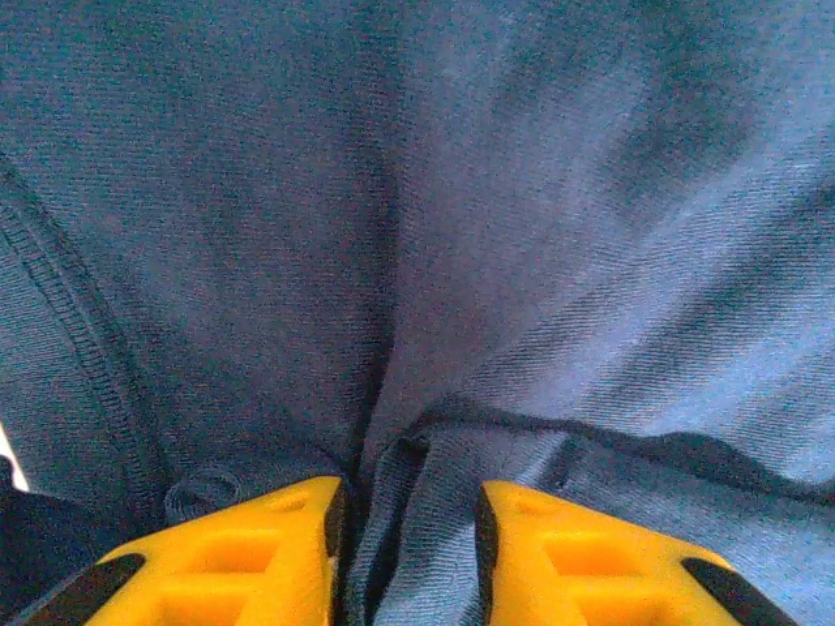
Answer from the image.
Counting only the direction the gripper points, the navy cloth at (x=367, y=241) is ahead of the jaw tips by 0.9 centimetres.
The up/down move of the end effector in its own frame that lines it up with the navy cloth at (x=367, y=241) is 4.7 centimetres up.
